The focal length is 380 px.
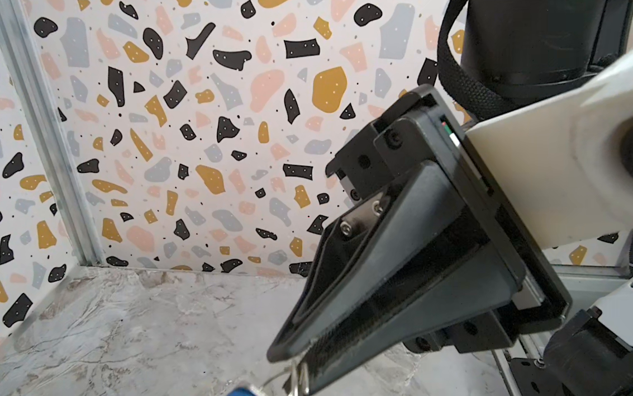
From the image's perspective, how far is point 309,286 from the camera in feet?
0.47

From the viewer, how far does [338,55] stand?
1.916ft

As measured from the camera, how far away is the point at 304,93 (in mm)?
606

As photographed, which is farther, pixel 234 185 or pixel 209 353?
pixel 234 185

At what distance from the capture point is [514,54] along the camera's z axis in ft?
0.59

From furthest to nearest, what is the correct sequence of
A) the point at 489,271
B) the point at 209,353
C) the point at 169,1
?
the point at 169,1 → the point at 209,353 → the point at 489,271

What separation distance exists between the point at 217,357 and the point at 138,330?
141 millimetres

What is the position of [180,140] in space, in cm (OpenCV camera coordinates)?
(-24.0, -9.1, 64.5)

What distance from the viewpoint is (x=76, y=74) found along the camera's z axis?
60.5 centimetres

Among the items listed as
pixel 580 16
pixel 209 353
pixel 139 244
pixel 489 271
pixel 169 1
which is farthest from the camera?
pixel 139 244

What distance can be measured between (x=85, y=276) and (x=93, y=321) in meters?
0.13

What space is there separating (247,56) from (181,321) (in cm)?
40.0

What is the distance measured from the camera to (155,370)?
1.608 ft

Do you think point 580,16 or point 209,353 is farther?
point 209,353

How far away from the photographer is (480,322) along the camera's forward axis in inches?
6.43

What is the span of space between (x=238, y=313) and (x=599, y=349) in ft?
1.48

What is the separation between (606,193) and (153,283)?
67.3cm

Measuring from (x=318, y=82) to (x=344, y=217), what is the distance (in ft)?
1.53

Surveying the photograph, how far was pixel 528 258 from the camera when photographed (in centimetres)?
14.9

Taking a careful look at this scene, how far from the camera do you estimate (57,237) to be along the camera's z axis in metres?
0.67

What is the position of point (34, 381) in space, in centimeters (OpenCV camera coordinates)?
(-38.5, 23.2, 46.9)

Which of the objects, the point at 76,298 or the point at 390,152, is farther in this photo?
the point at 76,298

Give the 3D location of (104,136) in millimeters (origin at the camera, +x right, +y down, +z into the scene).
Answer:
(-377, -99, 647)
